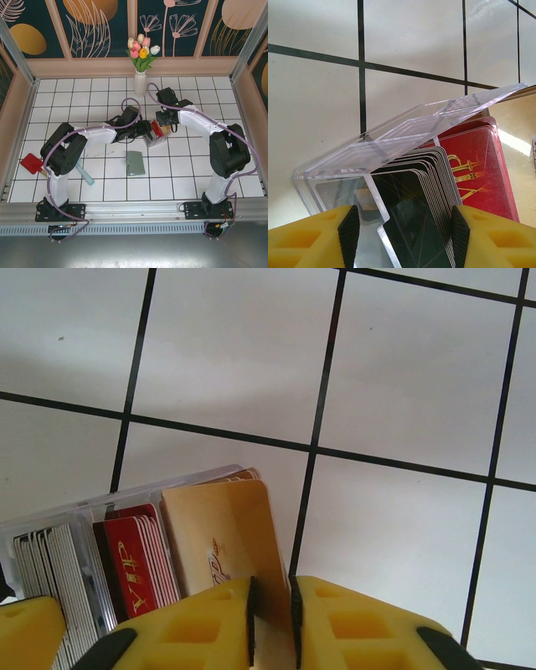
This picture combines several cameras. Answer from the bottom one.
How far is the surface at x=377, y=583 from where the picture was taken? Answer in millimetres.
178 mm
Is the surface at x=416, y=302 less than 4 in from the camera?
no
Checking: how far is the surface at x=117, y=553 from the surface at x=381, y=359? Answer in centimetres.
15.9 cm
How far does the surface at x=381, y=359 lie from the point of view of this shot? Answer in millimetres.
178 mm
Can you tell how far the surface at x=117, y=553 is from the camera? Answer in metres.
0.124 m
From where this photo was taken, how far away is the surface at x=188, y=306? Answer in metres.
0.173 m
